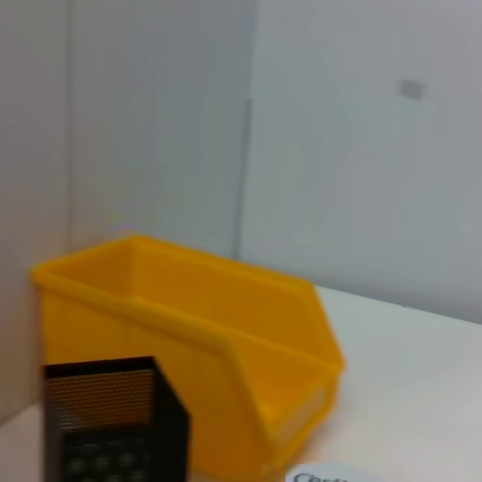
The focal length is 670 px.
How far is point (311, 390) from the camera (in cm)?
50.3
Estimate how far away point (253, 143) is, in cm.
92.1
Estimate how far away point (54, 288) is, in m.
0.526
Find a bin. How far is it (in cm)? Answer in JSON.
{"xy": [253, 399], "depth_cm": 44.5}
